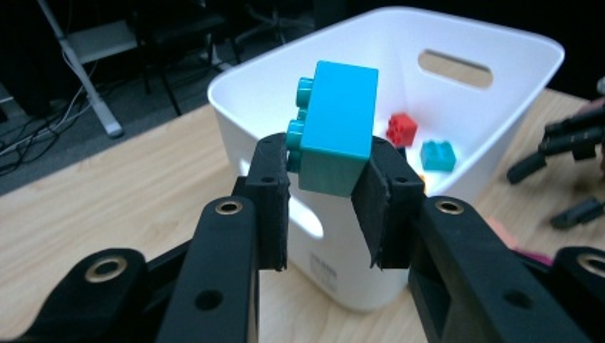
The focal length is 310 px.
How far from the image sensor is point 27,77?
5.348 feet

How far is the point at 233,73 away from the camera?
242 millimetres

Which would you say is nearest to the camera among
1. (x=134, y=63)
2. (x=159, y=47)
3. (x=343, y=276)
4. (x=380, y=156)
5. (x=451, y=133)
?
(x=380, y=156)

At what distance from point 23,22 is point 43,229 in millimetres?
1878

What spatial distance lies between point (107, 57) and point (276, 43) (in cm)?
113.8

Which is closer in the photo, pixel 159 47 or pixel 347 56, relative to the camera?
pixel 347 56

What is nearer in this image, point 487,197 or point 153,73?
point 487,197

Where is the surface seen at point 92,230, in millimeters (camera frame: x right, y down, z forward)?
(-220, 62, 322)

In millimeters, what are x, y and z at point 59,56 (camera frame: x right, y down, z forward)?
(-1370, -650, 1731)

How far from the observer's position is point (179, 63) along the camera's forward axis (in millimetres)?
2191

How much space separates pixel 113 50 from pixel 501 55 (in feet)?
6.323

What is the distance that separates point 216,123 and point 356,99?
1.265 ft

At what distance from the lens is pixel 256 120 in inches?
11.06

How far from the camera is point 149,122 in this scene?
1.687 m

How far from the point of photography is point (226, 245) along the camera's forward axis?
0.063 meters

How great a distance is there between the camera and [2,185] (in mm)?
1372

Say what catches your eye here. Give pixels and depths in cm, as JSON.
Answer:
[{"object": "turquoise plastic building brick", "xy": [336, 129], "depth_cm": 9.6}]

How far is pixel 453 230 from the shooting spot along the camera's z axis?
6.7 cm
